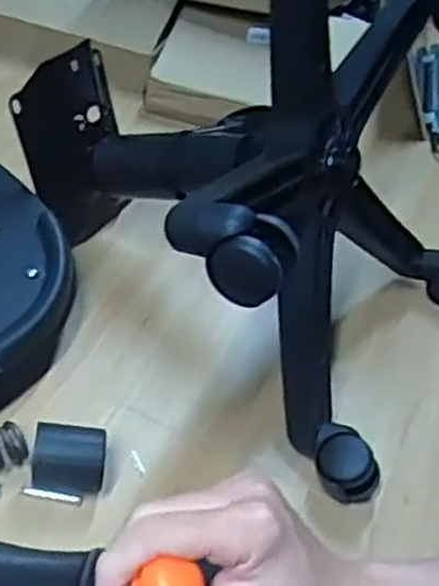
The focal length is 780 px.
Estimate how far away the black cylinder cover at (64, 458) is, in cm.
69.2
